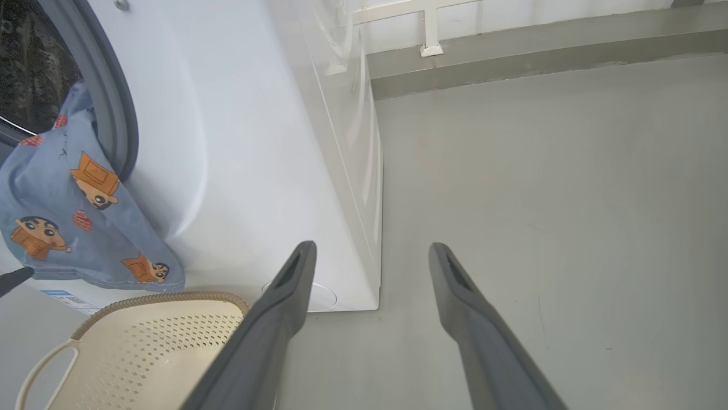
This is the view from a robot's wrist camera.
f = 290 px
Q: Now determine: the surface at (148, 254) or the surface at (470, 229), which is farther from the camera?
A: the surface at (470, 229)
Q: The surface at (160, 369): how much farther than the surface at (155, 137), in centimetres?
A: 20.8 cm
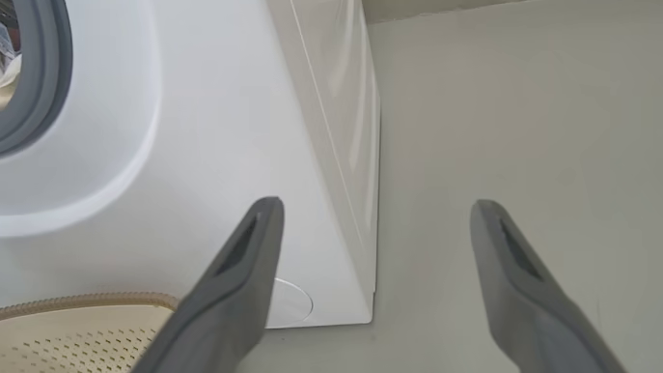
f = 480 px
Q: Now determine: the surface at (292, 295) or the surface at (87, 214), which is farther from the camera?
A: the surface at (292, 295)
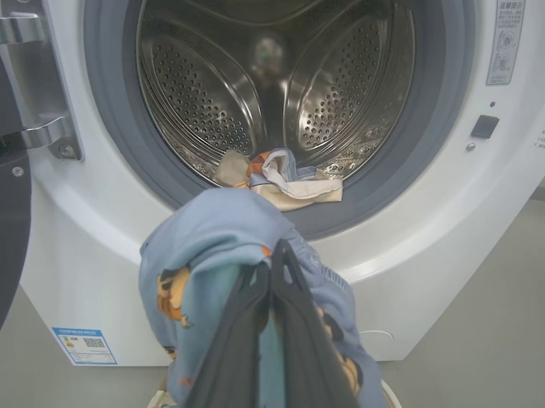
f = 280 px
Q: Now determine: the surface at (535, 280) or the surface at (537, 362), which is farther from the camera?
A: the surface at (535, 280)
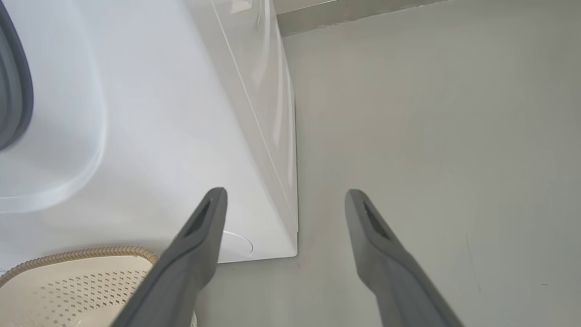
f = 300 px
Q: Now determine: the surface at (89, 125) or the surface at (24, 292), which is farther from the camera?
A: the surface at (24, 292)
